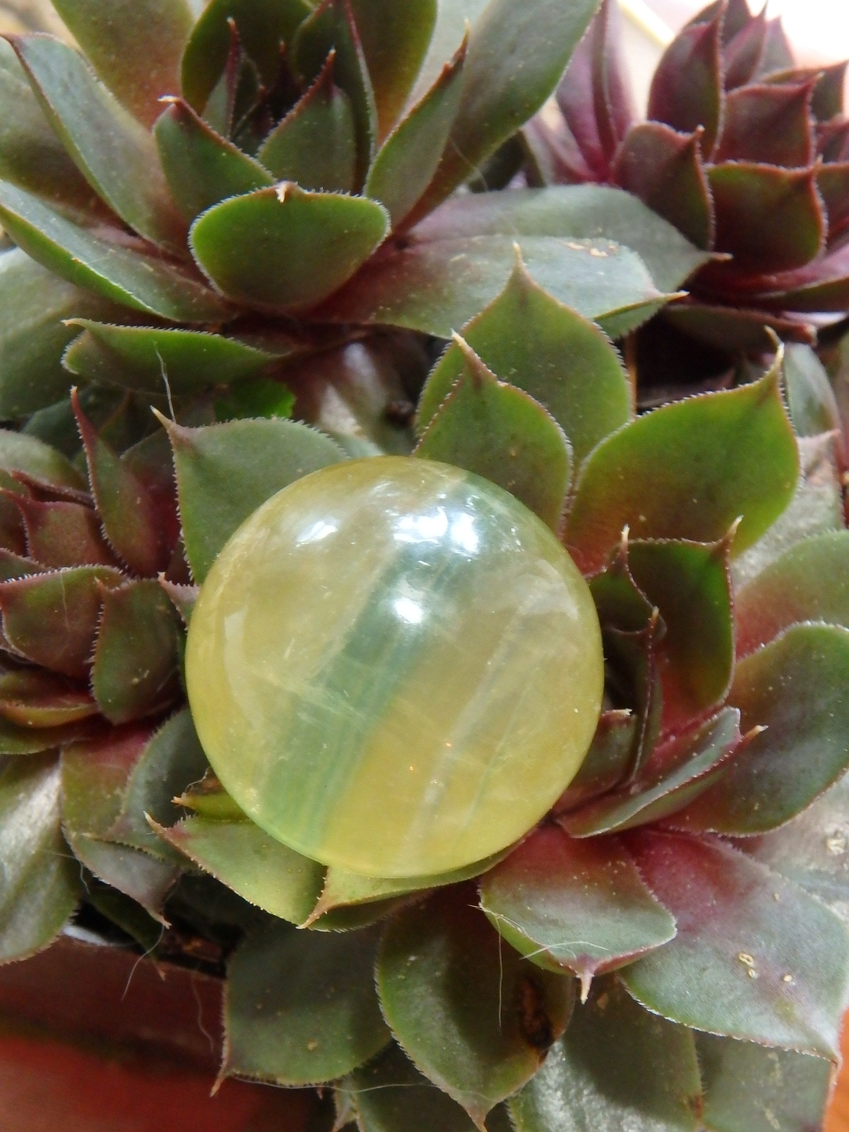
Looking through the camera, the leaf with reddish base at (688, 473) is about 10 centimetres away.
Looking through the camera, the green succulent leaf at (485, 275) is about 12 centimetres away.
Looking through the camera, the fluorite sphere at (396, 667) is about 8 centimetres away.
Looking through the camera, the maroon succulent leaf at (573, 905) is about 10 centimetres away.
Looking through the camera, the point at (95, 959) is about 13 centimetres away.
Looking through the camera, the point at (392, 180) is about 12 centimetres away.
